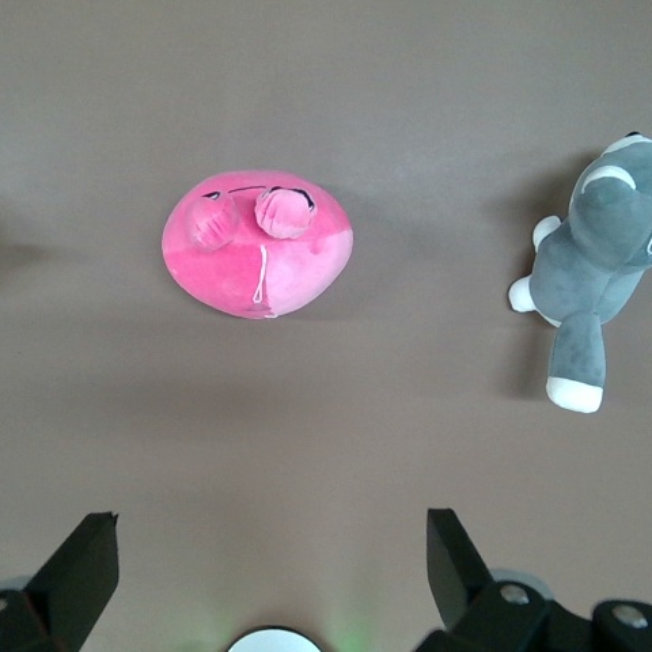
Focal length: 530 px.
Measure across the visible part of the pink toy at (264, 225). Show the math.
True span ~ 15.0 cm
Endpoints: (222, 310), (290, 174)
Span in the image = sqrt((290 - 222)**2 + (310 - 174)**2) = 152 px
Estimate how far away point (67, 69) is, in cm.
58.5
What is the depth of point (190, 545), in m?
0.683
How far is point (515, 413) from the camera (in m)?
0.637
